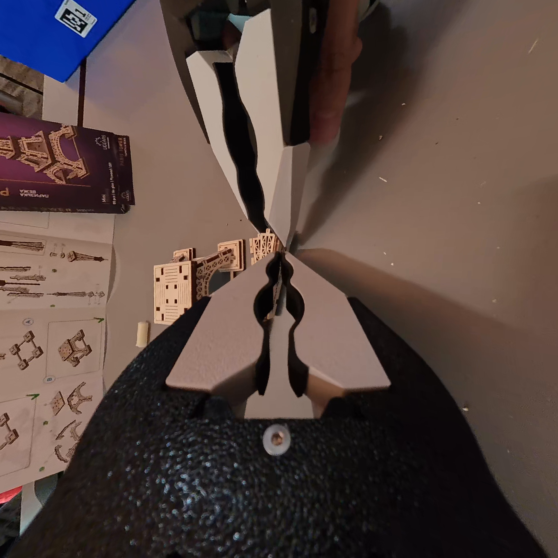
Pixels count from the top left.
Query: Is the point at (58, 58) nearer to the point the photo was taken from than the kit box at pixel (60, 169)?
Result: No
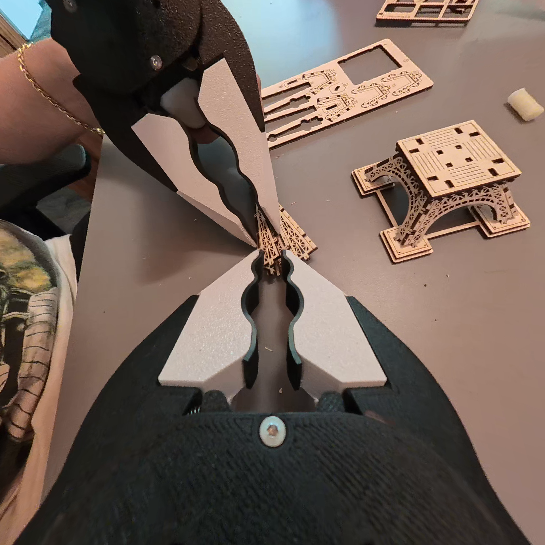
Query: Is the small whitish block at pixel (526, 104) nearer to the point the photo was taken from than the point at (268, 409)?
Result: No
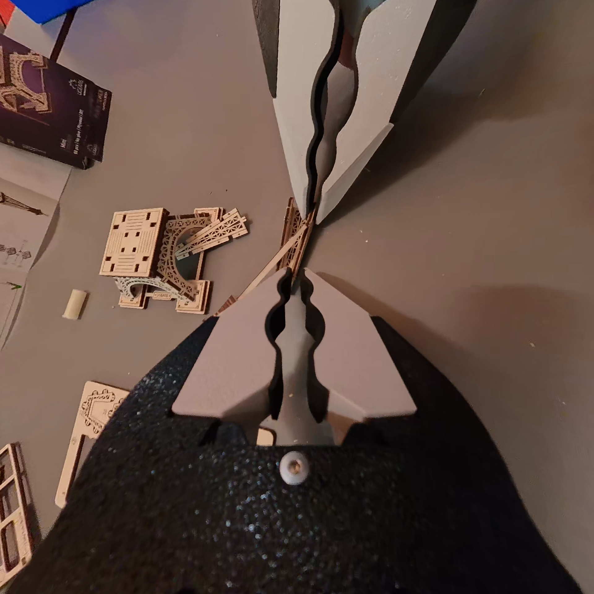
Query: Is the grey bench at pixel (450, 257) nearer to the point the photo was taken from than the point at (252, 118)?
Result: Yes
